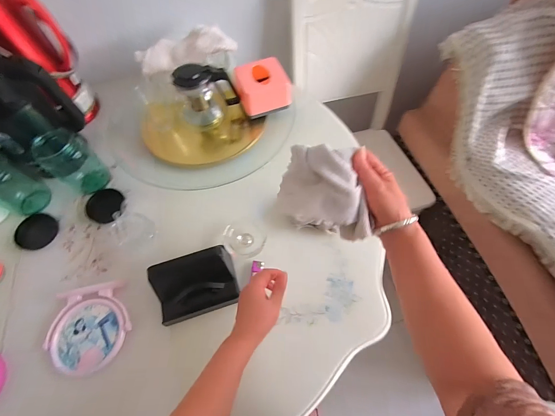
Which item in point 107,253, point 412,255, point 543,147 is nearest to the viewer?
point 412,255

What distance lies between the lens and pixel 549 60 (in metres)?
0.719

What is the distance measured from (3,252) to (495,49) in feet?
4.237

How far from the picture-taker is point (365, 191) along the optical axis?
1.075ft

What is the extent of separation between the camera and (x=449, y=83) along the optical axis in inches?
34.20

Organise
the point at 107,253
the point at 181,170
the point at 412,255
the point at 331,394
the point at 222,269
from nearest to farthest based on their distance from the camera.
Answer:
the point at 412,255 < the point at 222,269 < the point at 107,253 < the point at 181,170 < the point at 331,394

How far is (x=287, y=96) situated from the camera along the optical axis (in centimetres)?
67.3

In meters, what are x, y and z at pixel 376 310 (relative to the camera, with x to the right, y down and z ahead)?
(0.181, 0.189, 0.498)

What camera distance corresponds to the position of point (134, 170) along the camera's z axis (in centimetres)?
63.8

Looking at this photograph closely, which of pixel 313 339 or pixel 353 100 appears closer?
pixel 313 339

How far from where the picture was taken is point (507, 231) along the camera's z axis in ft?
2.550

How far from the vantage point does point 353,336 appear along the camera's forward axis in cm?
49.5

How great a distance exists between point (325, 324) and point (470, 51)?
859mm

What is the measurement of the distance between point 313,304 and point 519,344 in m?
0.738

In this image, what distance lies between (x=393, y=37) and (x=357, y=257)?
77.1 centimetres

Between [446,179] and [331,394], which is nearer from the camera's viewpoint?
[446,179]

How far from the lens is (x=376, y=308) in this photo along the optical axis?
0.500 metres

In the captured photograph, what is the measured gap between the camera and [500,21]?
75.7 cm

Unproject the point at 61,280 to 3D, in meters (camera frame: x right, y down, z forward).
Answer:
(-0.431, 0.145, 0.542)

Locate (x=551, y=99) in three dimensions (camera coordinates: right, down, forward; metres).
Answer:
(0.797, -0.316, 0.791)

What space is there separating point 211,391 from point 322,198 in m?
0.261

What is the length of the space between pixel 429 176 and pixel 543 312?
49.7 cm

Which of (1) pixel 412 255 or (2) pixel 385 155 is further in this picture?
(2) pixel 385 155
